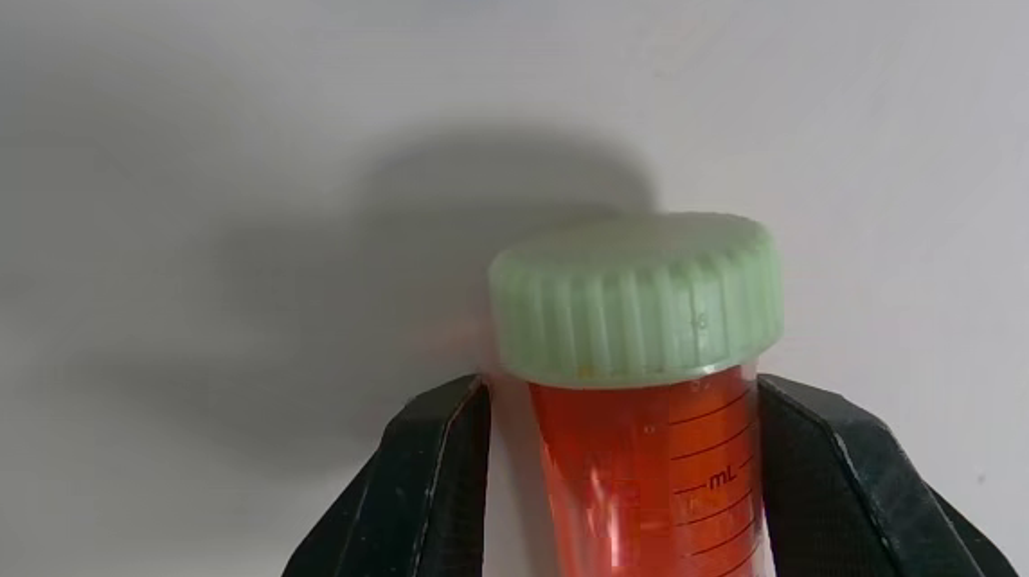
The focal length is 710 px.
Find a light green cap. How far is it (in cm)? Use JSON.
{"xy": [664, 299], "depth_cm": 8.0}
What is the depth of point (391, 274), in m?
0.097
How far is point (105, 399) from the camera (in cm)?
9.5
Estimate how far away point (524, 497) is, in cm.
10.8
